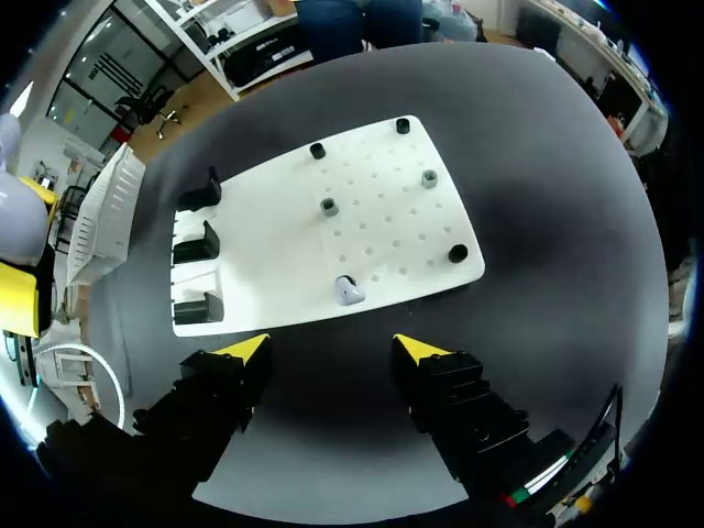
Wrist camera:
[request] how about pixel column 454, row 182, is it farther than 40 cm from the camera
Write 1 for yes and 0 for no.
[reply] 0
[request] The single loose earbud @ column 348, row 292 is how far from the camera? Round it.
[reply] roughly 13 cm
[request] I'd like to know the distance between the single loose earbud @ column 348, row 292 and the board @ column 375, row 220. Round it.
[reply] roughly 6 cm
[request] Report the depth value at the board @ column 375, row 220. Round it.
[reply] roughly 17 cm
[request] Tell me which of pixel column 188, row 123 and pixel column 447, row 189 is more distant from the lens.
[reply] pixel column 188, row 123
